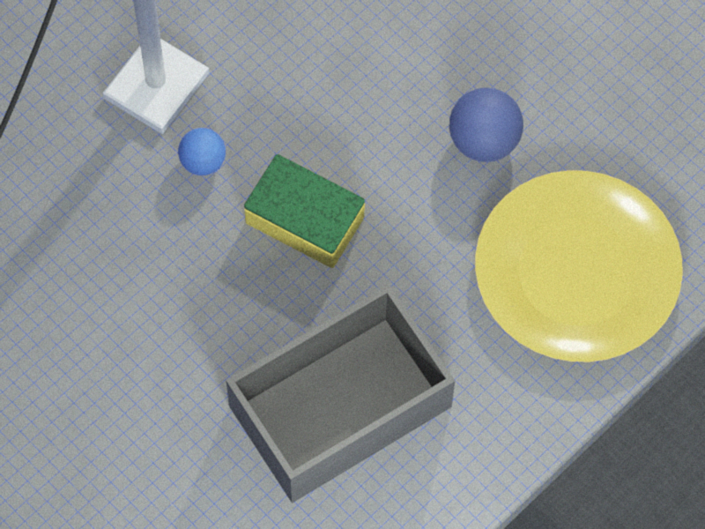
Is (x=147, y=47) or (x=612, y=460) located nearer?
(x=147, y=47)

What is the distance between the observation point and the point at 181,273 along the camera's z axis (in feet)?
7.377

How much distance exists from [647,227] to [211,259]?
15.32 inches

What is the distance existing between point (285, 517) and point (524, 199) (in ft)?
1.177

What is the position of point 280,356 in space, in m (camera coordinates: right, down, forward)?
(-0.061, 0.078, 2.151)

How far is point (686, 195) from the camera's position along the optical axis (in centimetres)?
228.1

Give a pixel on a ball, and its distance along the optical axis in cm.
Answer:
(202, 152), 225.0 cm

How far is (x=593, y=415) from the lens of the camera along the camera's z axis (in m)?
2.200

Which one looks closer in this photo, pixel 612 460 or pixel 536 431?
pixel 536 431

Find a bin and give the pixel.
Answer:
[340,393]

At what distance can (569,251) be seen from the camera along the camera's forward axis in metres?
2.255

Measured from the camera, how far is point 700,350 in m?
3.067

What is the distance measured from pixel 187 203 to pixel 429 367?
27.7 centimetres

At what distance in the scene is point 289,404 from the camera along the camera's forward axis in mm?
2199

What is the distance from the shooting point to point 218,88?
231.9 cm

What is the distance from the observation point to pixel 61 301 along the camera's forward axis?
7.342 ft

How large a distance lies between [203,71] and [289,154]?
11.1 centimetres

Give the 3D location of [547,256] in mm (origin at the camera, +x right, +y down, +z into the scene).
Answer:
(174, -7, 2253)
